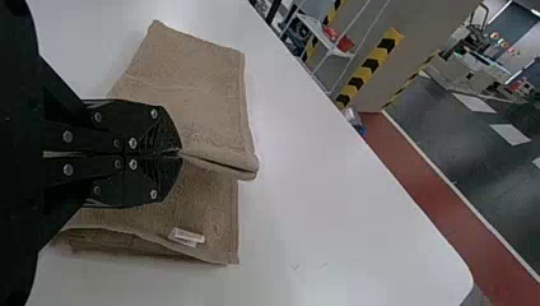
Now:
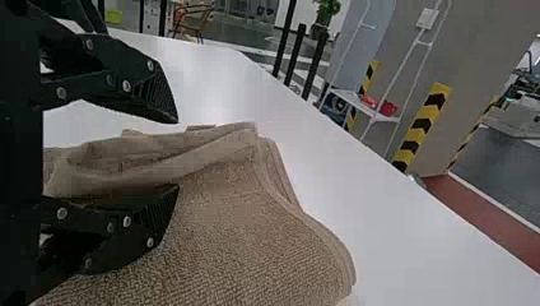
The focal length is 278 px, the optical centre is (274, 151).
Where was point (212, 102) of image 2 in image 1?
[198, 22]
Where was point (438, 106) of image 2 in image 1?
[388, 50]
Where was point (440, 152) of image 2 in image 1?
[380, 92]
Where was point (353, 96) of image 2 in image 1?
[317, 25]
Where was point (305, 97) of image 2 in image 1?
[270, 17]
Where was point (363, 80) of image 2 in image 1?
[330, 10]
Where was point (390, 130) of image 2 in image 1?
[343, 65]
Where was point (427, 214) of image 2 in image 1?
[335, 125]
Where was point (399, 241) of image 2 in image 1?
[313, 135]
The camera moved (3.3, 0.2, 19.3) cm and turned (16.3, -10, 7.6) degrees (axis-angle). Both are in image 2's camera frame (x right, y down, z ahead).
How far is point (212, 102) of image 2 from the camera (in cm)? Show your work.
Match in image 1: (198, 22)
Lens distortion: small
Corrected for the turn = (198, 22) rotated by (-16.3, 10, -7.6) degrees = (243, 118)
Parallax in x = 243 − 212 = 31 px
Pixels from centre = 243 − 274 = -31 px
Depth = (focal length × move right − pixels from centre × move ahead) / parallax = (278 × 3.3 − (-31) × 19.3) / 31 = (917.4 − (-598.3)) / 31 = 1515.7 / 31 = 48.9 cm
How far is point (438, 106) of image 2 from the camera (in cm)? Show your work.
Match in image 1: (388, 50)
Lens distortion: small
Corrected for the turn = (388, 50) rotated by (-16.3, 10, -7.6) degrees = (429, 111)
Parallax in x = 429 − 438 = -9 px, too small to triangulate
Estimated depth ≈ 197.0 cm
